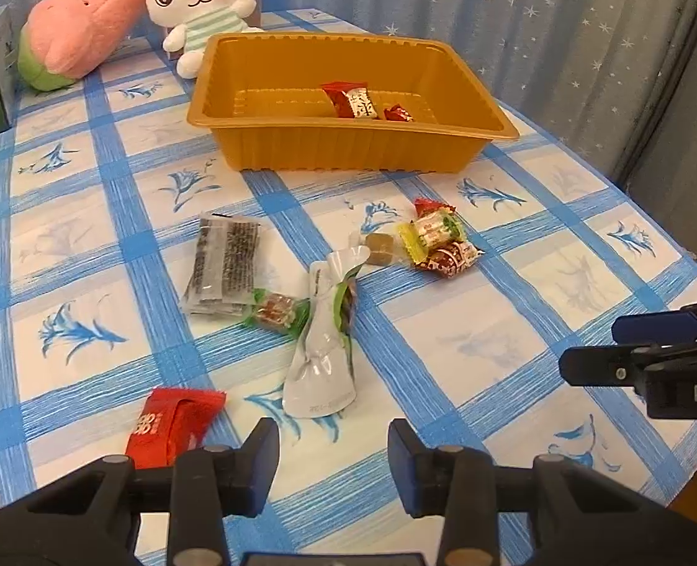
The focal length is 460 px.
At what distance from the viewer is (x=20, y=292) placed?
276 mm

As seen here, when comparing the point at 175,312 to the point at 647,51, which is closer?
the point at 175,312

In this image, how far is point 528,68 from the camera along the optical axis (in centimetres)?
101.8

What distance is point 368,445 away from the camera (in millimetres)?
238

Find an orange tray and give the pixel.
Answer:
(247, 110)

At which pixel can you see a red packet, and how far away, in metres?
(172, 423), 0.208 metres

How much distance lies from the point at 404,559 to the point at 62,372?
26.0 centimetres

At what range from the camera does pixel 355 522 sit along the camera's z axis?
8.18 inches

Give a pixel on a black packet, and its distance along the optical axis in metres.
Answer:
(225, 265), 0.286 metres

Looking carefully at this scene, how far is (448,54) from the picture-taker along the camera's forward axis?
469mm

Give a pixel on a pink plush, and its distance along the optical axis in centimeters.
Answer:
[79,36], 43.6 centimeters

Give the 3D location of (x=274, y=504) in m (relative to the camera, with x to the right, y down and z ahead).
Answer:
(-0.037, 0.110, 0.210)

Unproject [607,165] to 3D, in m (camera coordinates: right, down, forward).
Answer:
(0.790, -0.371, 1.224)

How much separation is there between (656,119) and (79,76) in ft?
4.53

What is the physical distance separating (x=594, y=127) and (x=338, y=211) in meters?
1.15

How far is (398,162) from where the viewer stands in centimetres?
39.7

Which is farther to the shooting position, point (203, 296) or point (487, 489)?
point (203, 296)

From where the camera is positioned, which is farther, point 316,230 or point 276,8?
point 276,8

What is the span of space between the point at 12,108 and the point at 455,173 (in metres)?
0.54

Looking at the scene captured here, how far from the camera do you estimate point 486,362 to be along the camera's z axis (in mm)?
282

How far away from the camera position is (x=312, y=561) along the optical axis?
5.7cm

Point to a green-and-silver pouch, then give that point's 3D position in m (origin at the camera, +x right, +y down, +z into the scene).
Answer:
(324, 346), at (-0.013, 0.035, 0.258)
